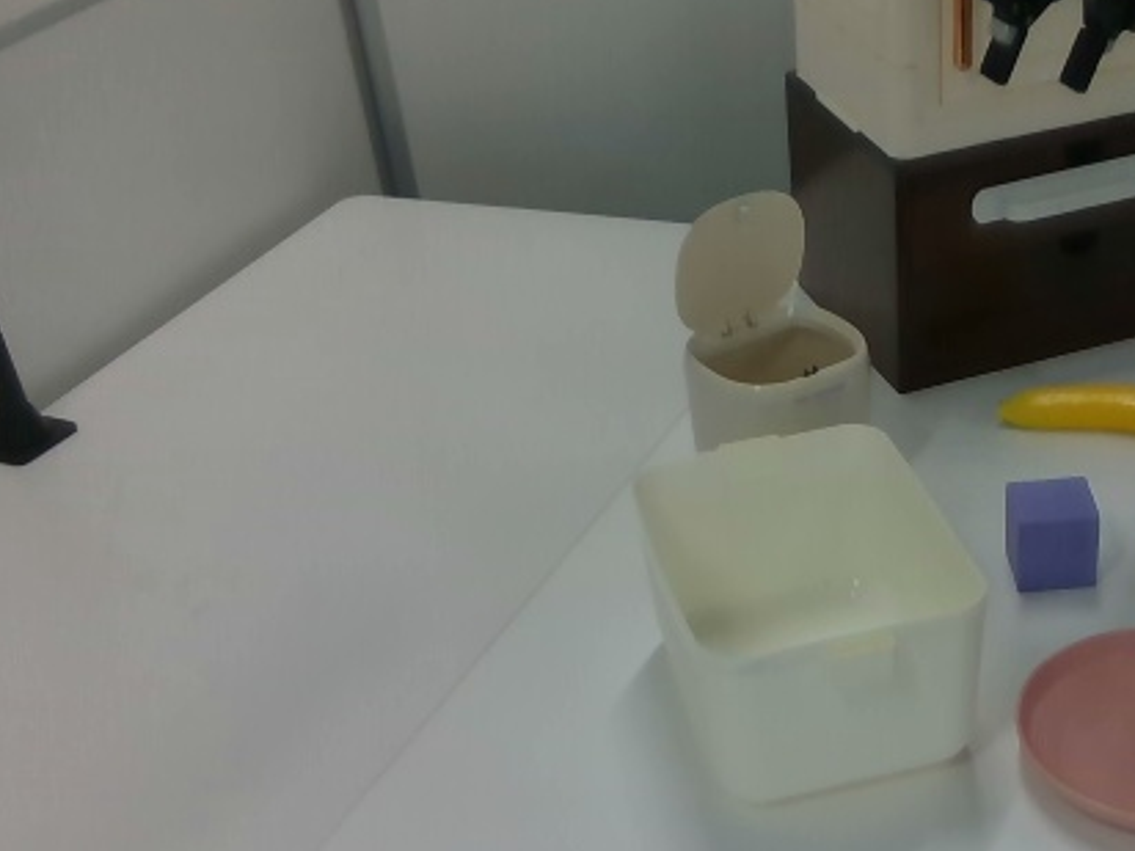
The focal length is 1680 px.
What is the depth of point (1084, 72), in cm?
114.0
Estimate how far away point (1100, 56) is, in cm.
113.1
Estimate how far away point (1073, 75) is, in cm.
114.7
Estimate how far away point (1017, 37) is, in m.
1.071
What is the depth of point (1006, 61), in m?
1.081
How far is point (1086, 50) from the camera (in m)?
1.136
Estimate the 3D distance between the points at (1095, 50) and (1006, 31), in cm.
9.3
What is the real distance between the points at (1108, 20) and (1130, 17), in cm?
2.4
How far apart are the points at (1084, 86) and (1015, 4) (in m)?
0.114
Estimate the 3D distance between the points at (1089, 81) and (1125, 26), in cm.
4.2
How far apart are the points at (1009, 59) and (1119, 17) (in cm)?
9.6
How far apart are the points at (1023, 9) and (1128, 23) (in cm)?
10.9
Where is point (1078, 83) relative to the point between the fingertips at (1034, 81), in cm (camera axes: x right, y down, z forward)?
3.3, -0.5, 2.2
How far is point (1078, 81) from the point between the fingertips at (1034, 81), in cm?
4.0
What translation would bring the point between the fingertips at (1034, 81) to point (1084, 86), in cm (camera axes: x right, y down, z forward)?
3.7, -0.2, 1.9
